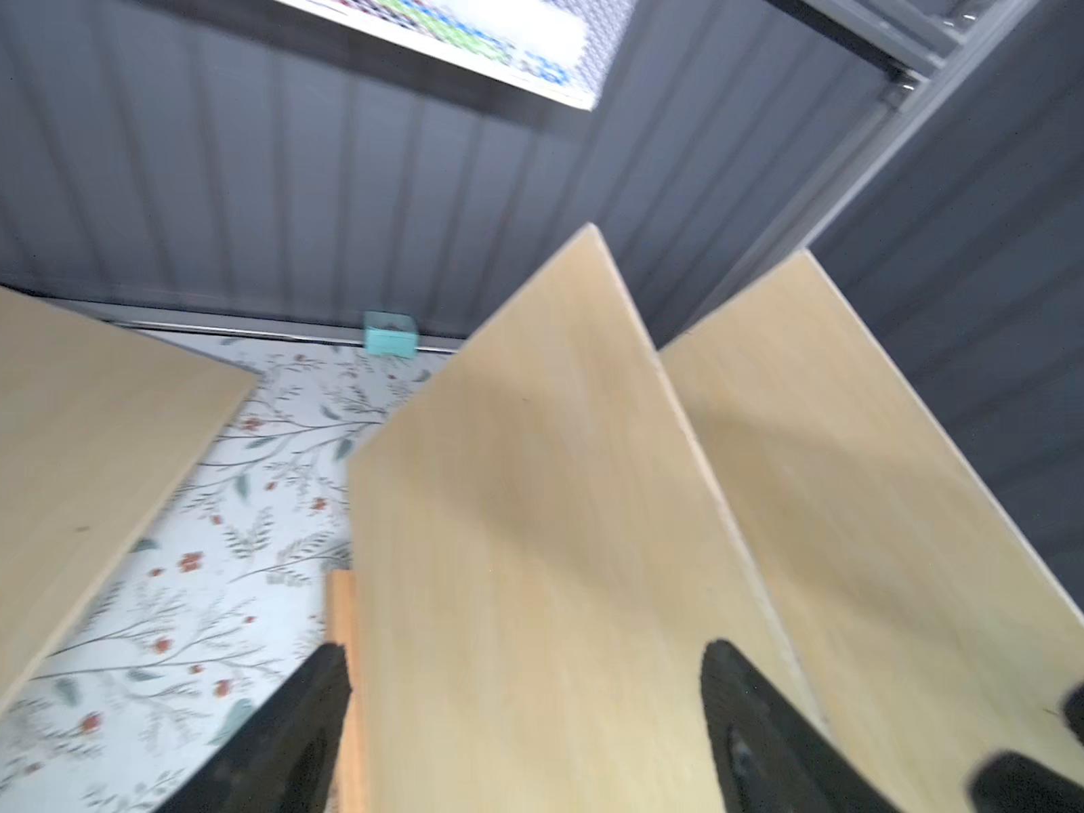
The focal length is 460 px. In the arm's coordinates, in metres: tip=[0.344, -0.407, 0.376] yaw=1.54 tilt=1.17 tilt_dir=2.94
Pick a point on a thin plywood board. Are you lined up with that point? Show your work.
Thin plywood board: pixel (944, 641)
Where the gripper would land if lowered vertically: (361, 752)
Error right in the image ≈ 0.298 m
Error up in the image ≈ 0.045 m
Image right, in the arm's axes = (cos(yaw), sin(yaw)) = (cos(1.54), sin(1.54)) = (0.031, 1.000)
Image up, in the arm's axes = (-sin(yaw), cos(yaw)) = (-1.000, 0.031)
Move = error right × image right + error up × image up = 0.298 × (0.031, 1.000) + 0.045 × (-1.000, 0.031) = (-0.036, 0.299) m
New position = tip + move = (0.344, -0.407) + (-0.036, 0.299) = (0.308, -0.108) m
Length of the move = √((-0.036)² + 0.299²) = 0.301 m
Lined up (within 0.02 m)? 0.301 ≥ 0.02, so no
